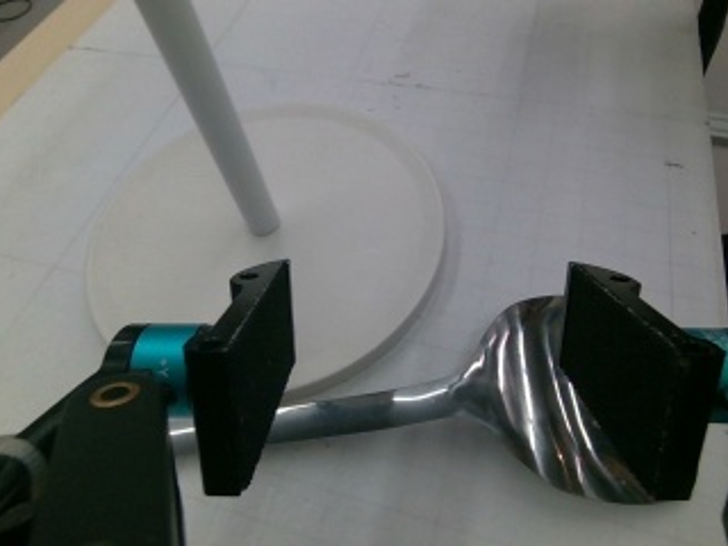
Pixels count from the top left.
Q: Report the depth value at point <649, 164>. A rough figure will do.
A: Approximately 30 centimetres.
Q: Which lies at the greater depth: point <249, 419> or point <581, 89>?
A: Point <581, 89>.
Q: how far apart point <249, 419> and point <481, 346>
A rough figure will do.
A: Approximately 16 centimetres.
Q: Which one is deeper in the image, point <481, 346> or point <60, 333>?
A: Point <60, 333>.
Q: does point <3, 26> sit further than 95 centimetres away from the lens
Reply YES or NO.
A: YES.
